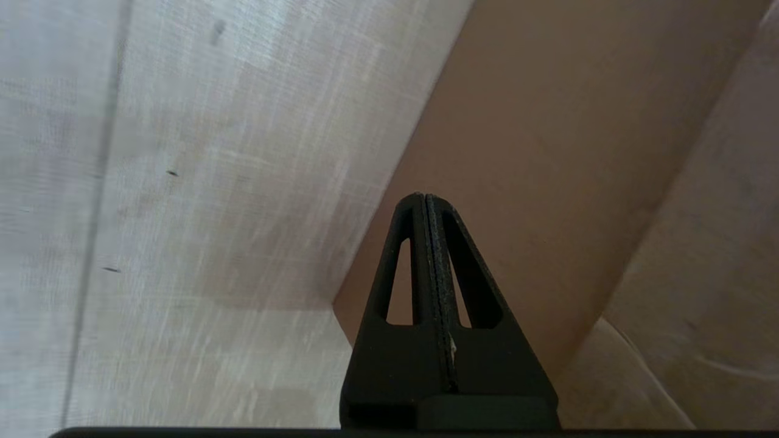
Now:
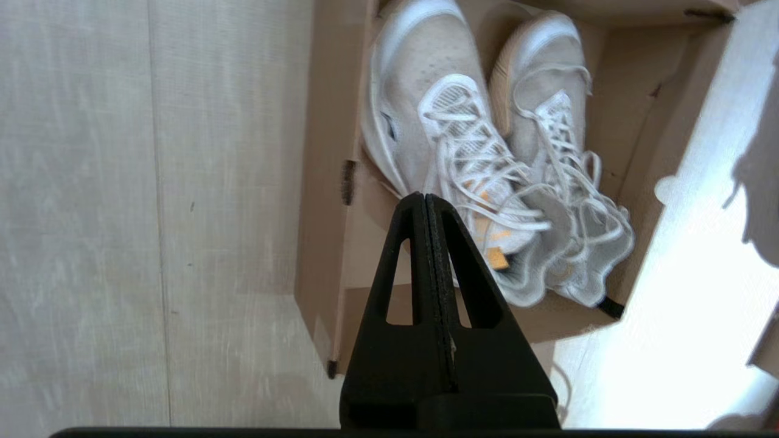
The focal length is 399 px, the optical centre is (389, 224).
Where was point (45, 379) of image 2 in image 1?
out of view
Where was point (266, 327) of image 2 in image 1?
[219, 285]
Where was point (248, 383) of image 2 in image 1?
[162, 375]
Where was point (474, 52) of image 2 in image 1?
out of view
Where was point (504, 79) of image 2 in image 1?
out of view
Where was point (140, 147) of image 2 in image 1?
out of view
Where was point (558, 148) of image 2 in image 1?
out of view
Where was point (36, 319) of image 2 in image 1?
out of view
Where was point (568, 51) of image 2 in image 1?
out of view
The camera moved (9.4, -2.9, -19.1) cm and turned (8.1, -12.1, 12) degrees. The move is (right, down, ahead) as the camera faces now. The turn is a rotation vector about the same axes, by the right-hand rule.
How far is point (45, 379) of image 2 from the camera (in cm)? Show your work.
Same point in image 1: out of view, so can't triangulate
Depth ≈ 34.2 cm
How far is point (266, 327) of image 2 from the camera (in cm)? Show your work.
Same point in image 1: (219, 285)
Lens distortion: small
Without the rotation = (219, 285) rotated by (-8.1, 12.1, -12) degrees = (328, 364)
Shift in x = 328 − 266 = 62 px
Pixels from centre = 328 − 389 = -61 px
Depth = (focal length × move right − pixels from centre × move ahead) / shift = (399 × 9.4 − (-61) × (-19.1)) / 62 = (3750.6 − 1165.1) / 62 = 2585.5 / 62 = 41.7 cm
